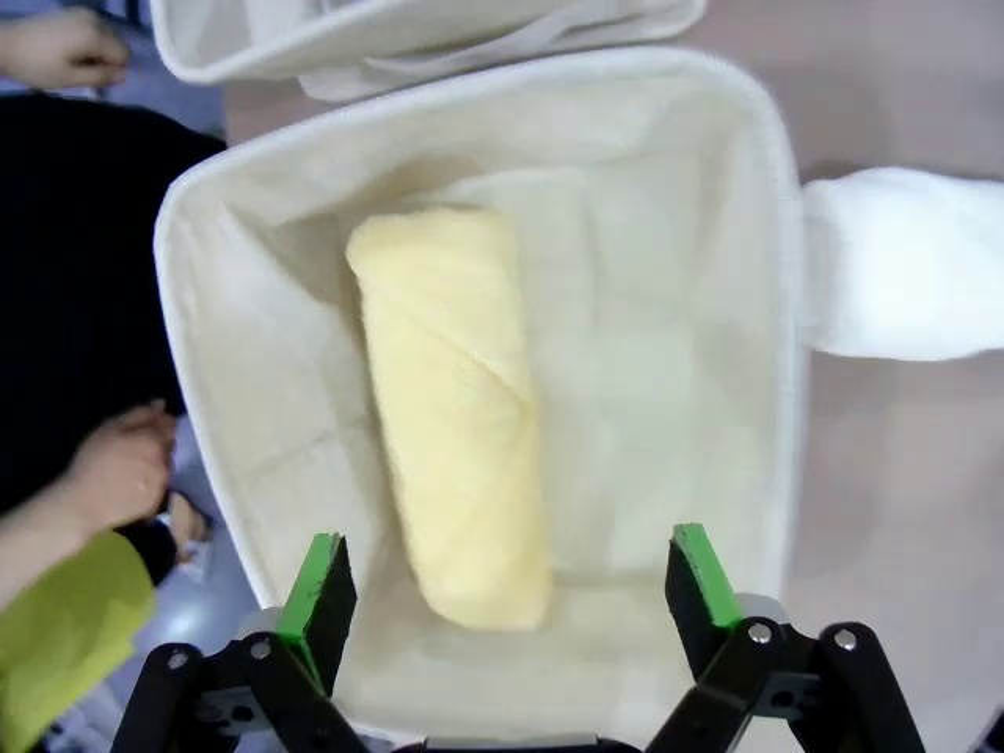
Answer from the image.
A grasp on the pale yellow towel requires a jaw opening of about 8 centimetres.
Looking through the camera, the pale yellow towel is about 25 centimetres away.
